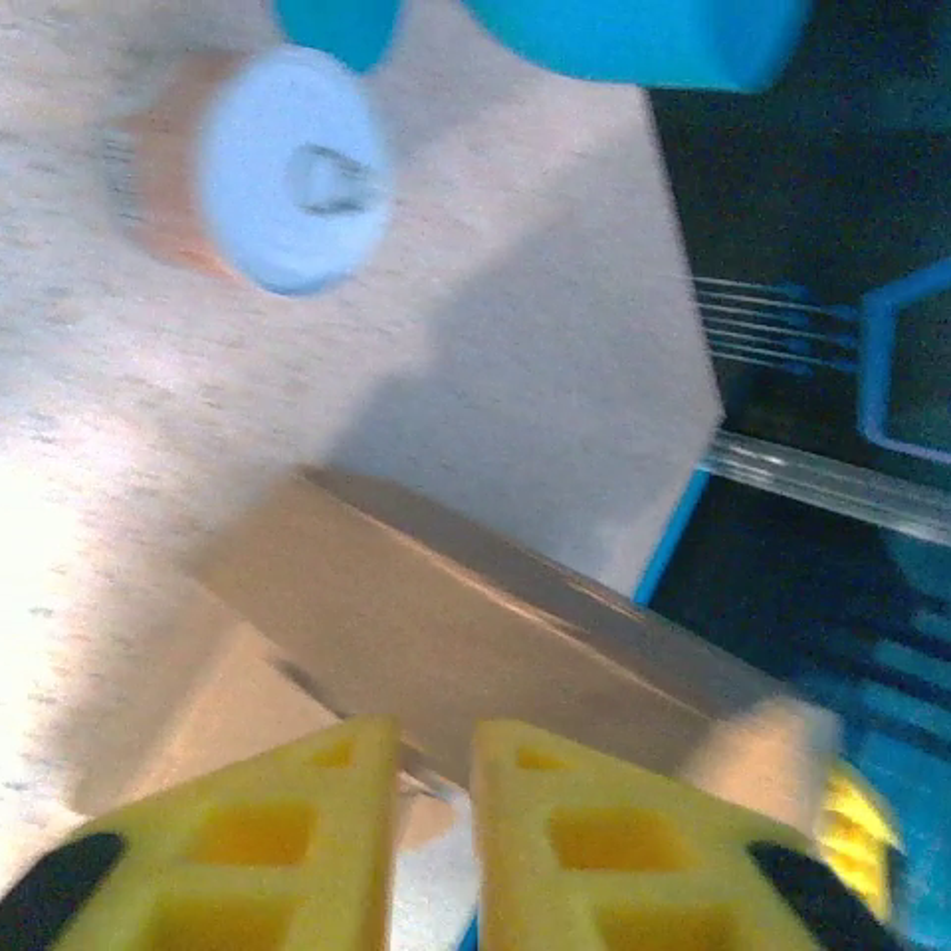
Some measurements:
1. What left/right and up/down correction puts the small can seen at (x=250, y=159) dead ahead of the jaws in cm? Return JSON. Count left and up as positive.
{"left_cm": 5.6, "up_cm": 5.3}
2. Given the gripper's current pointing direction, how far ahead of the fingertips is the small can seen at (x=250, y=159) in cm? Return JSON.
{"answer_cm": 17.6}
